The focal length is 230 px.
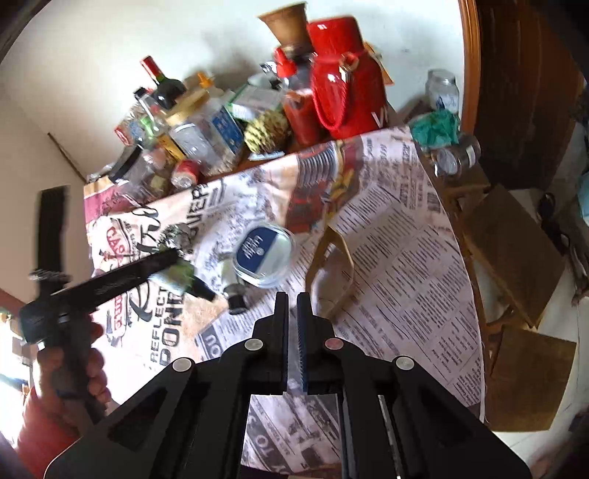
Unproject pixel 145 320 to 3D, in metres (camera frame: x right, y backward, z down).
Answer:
(-0.240, -0.314, 0.129)

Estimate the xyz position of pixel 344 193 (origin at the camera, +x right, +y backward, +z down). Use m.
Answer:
(0.075, -0.288, -0.066)

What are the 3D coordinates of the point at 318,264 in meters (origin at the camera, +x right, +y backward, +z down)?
(0.034, -0.251, 0.023)

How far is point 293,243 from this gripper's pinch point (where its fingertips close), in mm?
132

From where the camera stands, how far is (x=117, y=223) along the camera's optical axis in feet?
1.35

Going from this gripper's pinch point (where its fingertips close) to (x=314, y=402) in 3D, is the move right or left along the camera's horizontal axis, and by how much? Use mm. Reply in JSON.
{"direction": "right", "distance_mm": 25}

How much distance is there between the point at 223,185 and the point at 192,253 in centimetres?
13.7

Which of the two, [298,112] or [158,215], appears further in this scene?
[158,215]

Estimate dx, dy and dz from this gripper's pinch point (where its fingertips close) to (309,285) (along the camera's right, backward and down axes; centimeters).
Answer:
(2.3, -11.5, 0.9)

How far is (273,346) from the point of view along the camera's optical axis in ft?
0.27

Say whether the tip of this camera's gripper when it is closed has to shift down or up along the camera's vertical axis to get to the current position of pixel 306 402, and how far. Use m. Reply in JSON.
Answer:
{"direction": "down", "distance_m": 0.120}

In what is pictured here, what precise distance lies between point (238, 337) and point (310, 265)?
0.12 meters

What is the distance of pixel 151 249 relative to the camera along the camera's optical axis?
395 mm

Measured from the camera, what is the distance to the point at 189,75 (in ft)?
1.54

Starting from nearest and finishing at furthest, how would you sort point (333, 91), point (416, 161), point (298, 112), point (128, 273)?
point (128, 273)
point (333, 91)
point (416, 161)
point (298, 112)

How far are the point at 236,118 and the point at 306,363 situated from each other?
1.553ft

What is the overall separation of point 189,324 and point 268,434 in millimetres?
177

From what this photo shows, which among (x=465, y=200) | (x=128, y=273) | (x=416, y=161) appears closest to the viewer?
(x=128, y=273)

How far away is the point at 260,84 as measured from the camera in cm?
43.7

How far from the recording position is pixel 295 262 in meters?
0.26

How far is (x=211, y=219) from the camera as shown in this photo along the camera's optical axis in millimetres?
362

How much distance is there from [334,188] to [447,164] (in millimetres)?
429

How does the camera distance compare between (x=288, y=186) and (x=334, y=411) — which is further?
(x=288, y=186)

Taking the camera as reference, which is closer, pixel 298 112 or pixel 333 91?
pixel 333 91

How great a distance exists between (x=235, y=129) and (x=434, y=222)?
379 millimetres

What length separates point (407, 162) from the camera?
0.907 feet

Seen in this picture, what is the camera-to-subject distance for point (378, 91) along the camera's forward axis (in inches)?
8.96
